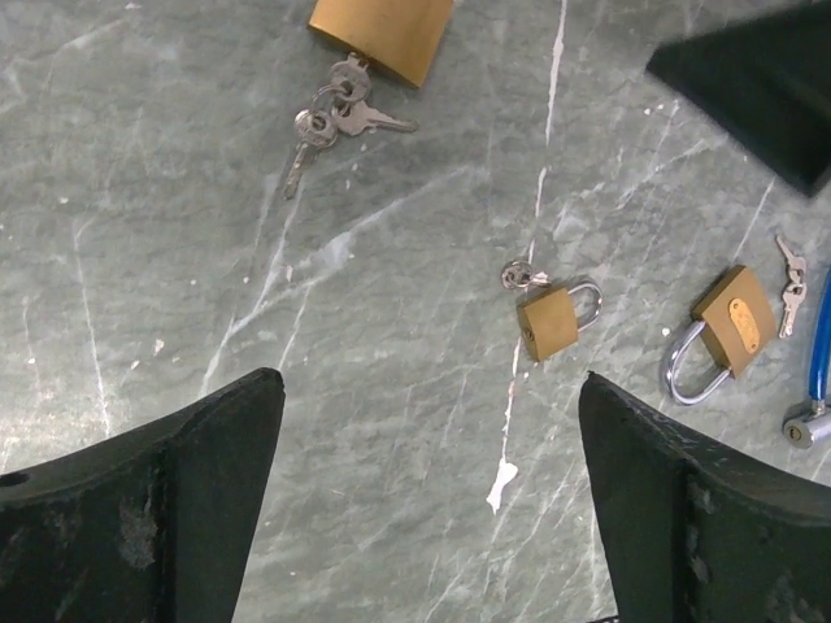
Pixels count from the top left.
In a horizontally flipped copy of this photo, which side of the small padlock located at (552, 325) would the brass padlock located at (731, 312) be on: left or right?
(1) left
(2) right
1
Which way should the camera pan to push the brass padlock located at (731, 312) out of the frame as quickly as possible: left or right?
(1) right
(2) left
2
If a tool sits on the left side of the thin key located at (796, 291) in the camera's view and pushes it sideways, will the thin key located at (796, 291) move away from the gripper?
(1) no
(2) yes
2
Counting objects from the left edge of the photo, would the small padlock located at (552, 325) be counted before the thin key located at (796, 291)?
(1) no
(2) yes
2
